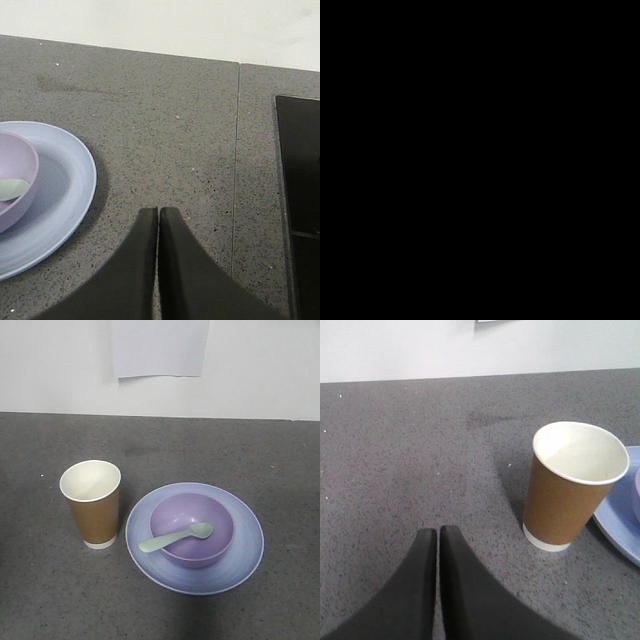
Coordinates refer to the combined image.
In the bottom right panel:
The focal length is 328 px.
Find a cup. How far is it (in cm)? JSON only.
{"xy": [570, 487], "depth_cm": 29.6}
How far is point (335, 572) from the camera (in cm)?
36.0
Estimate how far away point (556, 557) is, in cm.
37.6
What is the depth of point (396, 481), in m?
0.462
